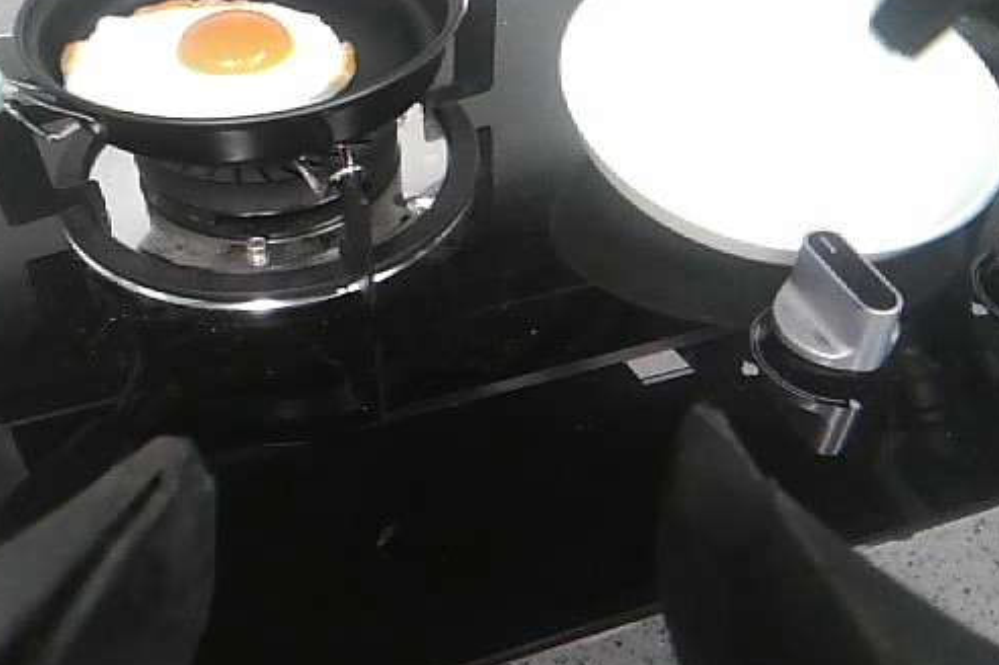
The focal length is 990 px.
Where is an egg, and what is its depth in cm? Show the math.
Position in the image: (195, 55)
Endpoints: (63, 56), (355, 56)
Apparent size = 355 − 63 = 292 px
Actual size ≈ 10.8 cm
Depth = focal length × actual size ÷ apparent size = 990 × 10.8 ÷ 292 = 36.6 cm
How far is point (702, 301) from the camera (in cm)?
37.3
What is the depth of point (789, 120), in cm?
42.6
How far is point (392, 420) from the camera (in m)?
0.33
